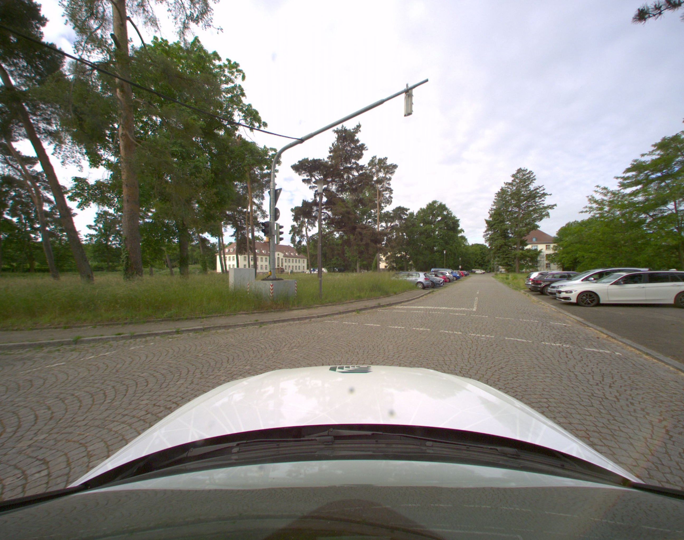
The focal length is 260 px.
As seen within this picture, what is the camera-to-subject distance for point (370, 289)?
14.2 meters

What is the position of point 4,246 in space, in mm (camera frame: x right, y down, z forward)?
(-88180, -5705, 65935)

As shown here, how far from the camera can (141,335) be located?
6.40 metres

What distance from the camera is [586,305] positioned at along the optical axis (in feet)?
35.4

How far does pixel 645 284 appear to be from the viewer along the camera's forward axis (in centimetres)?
1004

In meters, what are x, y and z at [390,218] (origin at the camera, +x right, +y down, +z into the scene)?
(12.19, -13.60, 71.13)

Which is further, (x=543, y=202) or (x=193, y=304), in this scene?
(x=543, y=202)

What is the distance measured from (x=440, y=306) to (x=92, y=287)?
13.0 m

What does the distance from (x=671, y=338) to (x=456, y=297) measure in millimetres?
8823

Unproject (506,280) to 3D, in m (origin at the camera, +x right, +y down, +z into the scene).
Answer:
(21.58, 1.63, 34.52)

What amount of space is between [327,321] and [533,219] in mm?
78871

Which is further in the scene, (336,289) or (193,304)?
(336,289)

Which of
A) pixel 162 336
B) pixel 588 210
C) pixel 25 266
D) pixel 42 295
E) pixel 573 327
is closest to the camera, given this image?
pixel 162 336

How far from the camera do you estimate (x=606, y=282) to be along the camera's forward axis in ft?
35.0

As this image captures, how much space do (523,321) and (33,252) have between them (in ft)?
356

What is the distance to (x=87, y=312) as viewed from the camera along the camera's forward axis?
7.65m

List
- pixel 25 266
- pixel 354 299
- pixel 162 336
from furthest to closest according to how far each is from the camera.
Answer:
pixel 25 266, pixel 354 299, pixel 162 336

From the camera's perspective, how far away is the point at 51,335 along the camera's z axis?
6355mm

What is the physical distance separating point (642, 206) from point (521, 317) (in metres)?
16.6

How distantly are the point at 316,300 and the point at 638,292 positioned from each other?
12847 millimetres

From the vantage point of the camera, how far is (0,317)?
7.04 meters

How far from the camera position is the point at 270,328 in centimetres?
718

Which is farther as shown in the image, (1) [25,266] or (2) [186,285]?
(1) [25,266]
